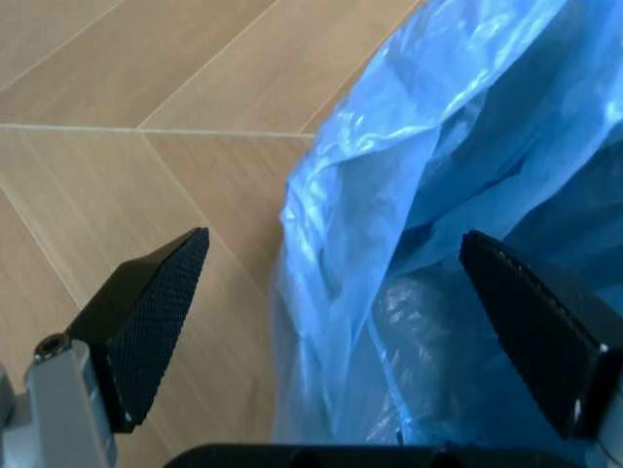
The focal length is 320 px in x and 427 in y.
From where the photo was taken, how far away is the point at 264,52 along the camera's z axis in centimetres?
43.6

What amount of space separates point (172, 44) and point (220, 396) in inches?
13.75

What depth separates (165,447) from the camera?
0.985ft

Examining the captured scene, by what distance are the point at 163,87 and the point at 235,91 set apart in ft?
0.305

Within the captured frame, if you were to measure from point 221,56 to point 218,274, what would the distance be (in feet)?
0.754

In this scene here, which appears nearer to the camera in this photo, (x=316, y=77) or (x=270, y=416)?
(x=270, y=416)

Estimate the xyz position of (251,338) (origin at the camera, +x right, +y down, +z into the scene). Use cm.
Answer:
(-6.2, 8.3, 33.7)

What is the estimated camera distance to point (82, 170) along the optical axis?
1.218ft

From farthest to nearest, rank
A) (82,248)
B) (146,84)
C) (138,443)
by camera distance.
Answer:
(146,84) → (82,248) → (138,443)

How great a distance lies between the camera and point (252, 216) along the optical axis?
1.230 ft

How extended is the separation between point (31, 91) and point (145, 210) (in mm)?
195

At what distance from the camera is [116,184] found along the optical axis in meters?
0.370

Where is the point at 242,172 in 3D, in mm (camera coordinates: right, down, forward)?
(-82, -58, 388)

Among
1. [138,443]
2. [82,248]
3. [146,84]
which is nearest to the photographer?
[138,443]

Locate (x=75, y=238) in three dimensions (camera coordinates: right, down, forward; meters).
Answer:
(-0.263, 0.003, 0.350)

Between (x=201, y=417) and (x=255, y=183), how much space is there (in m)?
0.202

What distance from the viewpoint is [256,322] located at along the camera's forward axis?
0.343 metres

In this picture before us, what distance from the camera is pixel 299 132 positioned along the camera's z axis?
0.409 m

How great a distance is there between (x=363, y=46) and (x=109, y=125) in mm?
349

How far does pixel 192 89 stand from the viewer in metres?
0.412

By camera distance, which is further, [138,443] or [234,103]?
[234,103]

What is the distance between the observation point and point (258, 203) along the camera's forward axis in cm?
38.0

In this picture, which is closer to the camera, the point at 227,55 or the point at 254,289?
the point at 254,289
